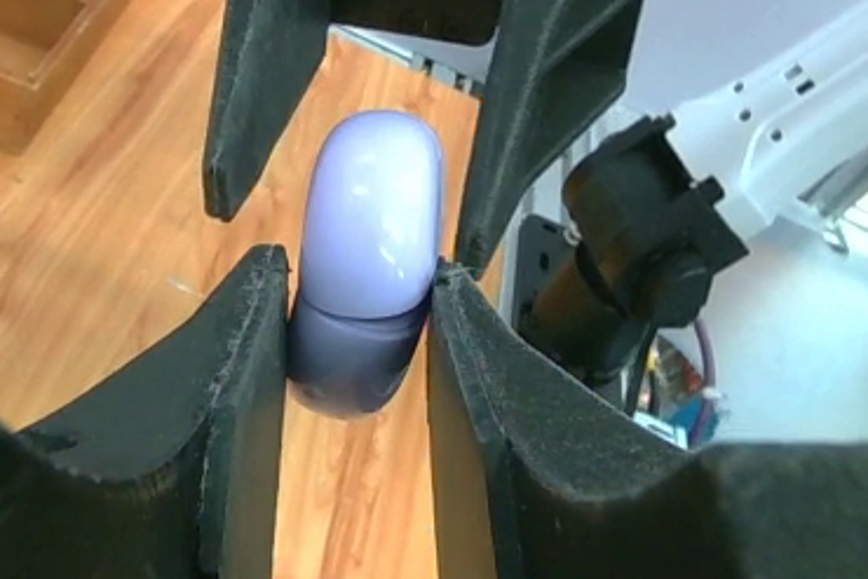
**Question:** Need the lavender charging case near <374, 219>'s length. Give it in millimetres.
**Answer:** I make the lavender charging case near <374, 219> about 45mm.

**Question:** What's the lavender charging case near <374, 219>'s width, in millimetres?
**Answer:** It's about 19mm across.

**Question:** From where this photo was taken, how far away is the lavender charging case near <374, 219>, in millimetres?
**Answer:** Depth: 129mm.

